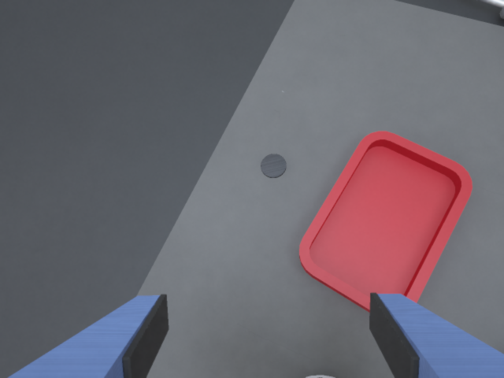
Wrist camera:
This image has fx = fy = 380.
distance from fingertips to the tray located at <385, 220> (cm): 18.1
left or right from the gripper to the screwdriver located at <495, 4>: right
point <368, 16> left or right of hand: right
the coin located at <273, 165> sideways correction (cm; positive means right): 0.6
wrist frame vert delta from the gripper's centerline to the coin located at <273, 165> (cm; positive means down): -2.6
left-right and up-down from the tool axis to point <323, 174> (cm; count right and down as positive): [4.5, -2.0]
